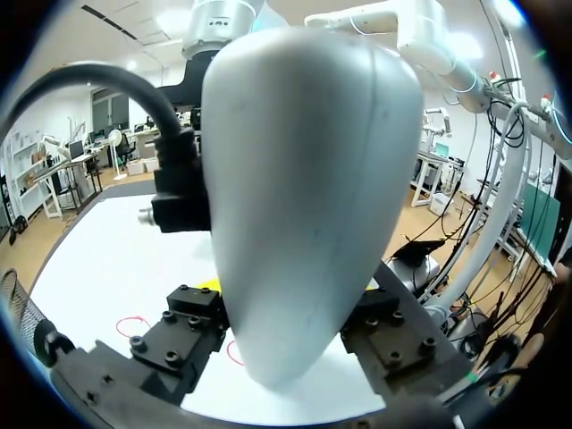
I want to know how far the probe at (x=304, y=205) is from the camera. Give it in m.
0.041
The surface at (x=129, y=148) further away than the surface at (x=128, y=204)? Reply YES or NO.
YES
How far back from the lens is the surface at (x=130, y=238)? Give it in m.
0.243
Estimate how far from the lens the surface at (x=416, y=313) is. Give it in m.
0.165
